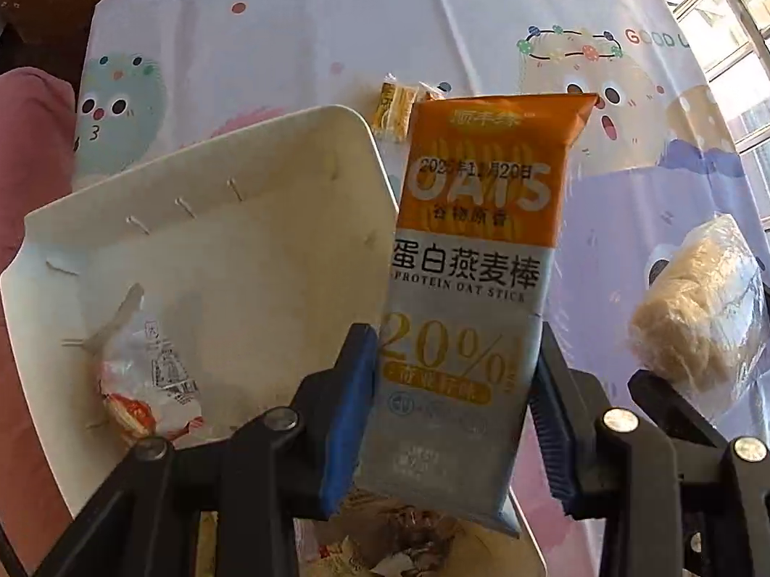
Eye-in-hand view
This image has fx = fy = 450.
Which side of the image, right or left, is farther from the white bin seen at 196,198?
right
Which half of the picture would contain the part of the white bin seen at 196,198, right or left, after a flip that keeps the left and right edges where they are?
left
